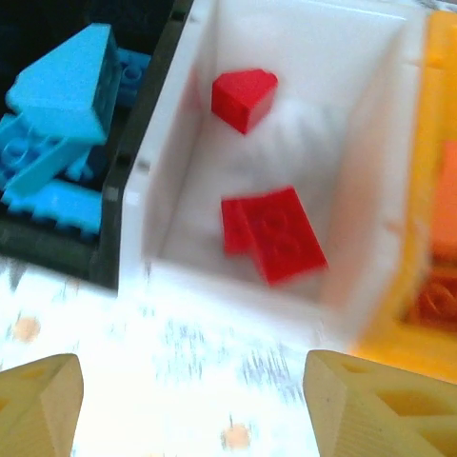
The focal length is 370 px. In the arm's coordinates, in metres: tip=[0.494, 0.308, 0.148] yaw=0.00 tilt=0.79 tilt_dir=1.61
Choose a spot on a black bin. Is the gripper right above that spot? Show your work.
Black bin: at (6, 238)
Going straight down, the gripper lands at: (202, 367)
Offset right in the picture ~ -0.105 m
Offset up in the picture ~ 0.068 m
Picture right, in the arm's axes = (cos(yaw), sin(yaw)) = (cos(0.00), sin(0.00)) = (1.000, 0.000)
Picture up, in the arm's axes = (-sin(yaw), cos(yaw)) = (0.000, 1.000)
Move = offset right * picture right + offset up * picture up = -0.105 * (1.000, 0.000) + 0.068 * (0.000, 1.000) = (-0.105, 0.068) m
New position = tip + move = (0.494, 0.308) + (-0.105, 0.068) = (0.389, 0.376) m
Distance to move = sqrt((-0.105)**2 + 0.068**2) = 0.125 m
Lined up (within 0.02 m)? 0.125 >= 0.02, so no
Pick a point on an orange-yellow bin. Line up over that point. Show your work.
Orange-yellow bin: at (453, 57)
Going straight down, the gripper lands at: (202, 367)
Offset right in the picture ~ 0.141 m
Offset up in the picture ~ 0.154 m
Picture right, in the arm's axes = (cos(yaw), sin(yaw)) = (cos(0.00), sin(0.00)) = (1.000, 0.000)
Picture up, in the arm's axes = (-sin(yaw), cos(yaw)) = (0.000, 1.000)
Move = offset right * picture right + offset up * picture up = 0.141 * (1.000, 0.000) + 0.154 * (0.000, 1.000) = (0.141, 0.154) m
New position = tip + move = (0.494, 0.308) + (0.141, 0.154) = (0.635, 0.462) m
Distance to move = sqrt(0.141**2 + 0.154**2) = 0.209 m
Lined up before the move (within 0.02 m)? 0.209 >= 0.02, so no
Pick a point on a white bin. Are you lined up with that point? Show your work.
White bin: at (301, 86)
Going straight down, the gripper lands at: (202, 367)
Offset right in the picture ~ 0.074 m
Offset up in the picture ~ 0.181 m
Picture right, in the arm's axes = (cos(yaw), sin(yaw)) = (cos(0.00), sin(0.00)) = (1.000, 0.000)
Picture up, in the arm's axes = (-sin(yaw), cos(yaw)) = (0.000, 1.000)
Move = offset right * picture right + offset up * picture up = 0.074 * (1.000, 0.000) + 0.181 * (0.000, 1.000) = (0.074, 0.181) m
New position = tip + move = (0.494, 0.308) + (0.074, 0.181) = (0.568, 0.489) m
Distance to move = sqrt(0.074**2 + 0.181**2) = 0.196 m
Lined up (within 0.02 m)? 0.196 >= 0.02, so no
